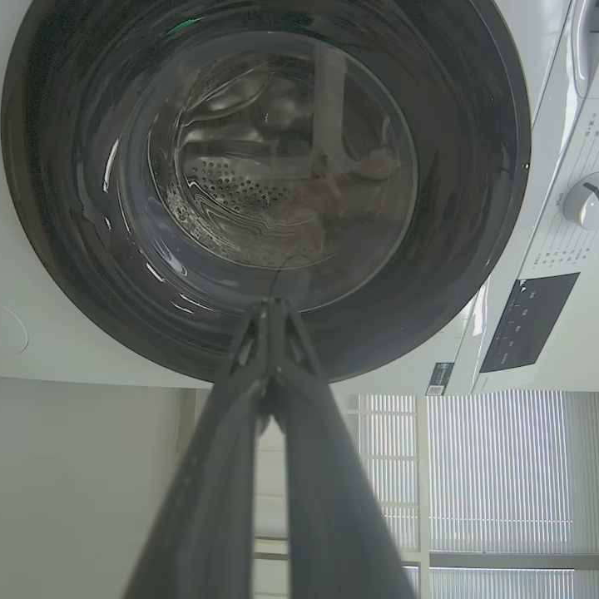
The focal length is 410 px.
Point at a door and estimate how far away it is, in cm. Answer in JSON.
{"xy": [65, 207], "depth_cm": 42.0}
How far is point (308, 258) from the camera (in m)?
0.51
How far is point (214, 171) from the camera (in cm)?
47.9
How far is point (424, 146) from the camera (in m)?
0.38
